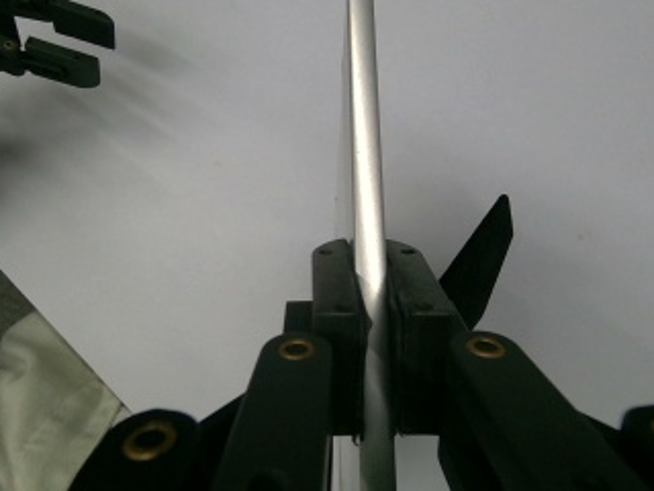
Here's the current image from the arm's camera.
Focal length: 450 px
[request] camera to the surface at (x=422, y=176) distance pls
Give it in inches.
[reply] Estimated at 11.4 in.
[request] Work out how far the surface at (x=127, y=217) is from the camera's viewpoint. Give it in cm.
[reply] Looks like 33.6 cm.
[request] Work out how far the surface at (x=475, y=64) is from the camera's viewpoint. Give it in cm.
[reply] Looks like 30.7 cm.
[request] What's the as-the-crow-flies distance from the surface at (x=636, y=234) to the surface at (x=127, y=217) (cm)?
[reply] Close to 33.8 cm.
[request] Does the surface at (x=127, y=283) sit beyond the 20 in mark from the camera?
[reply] no
